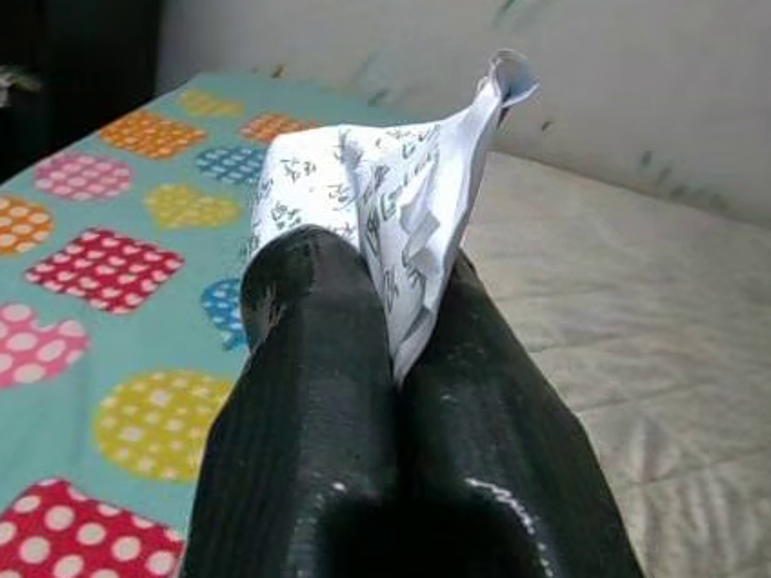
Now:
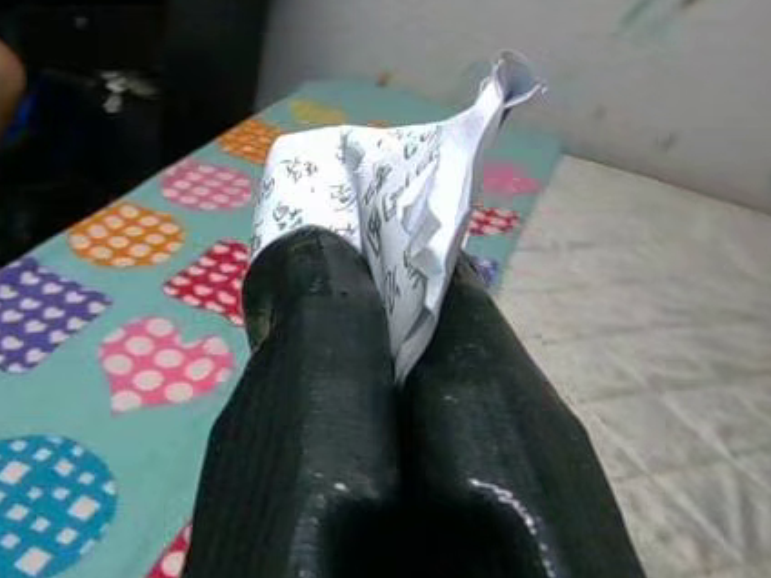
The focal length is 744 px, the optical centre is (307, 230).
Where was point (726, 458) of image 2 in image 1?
hidden
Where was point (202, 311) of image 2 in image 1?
[62, 296]
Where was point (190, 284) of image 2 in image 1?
[53, 271]
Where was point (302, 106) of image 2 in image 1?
[194, 98]
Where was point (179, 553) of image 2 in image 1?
[7, 525]
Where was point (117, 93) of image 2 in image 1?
[3, 88]
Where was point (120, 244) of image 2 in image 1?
out of view
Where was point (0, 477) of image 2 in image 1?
out of view
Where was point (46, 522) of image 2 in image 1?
out of view
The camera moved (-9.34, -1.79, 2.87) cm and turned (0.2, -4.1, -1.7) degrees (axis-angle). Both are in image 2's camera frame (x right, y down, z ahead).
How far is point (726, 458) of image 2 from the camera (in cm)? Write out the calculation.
Match in image 1: hidden, so can't triangulate
Depth by eye ≈ 69.6 cm
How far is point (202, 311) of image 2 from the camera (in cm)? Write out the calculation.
Match in image 1: (62, 296)
Lens distortion: small
Corrected for the turn = (62, 296) rotated by (-0.2, 4.1, 1.7) degrees = (118, 291)
Shift in x = 118 − 202 = -84 px
Pixels from centre = 118 − 307 = -189 px
Depth = (focal length × move right − pixels from centre × move ahead) ÷ shift = (744 × (-9.34) − (-189) × 2.87) ÷ (-84) = (-6948.96 − (-542.43)) ÷ (-84) = -6406.53 ÷ (-84) = 76.3 cm
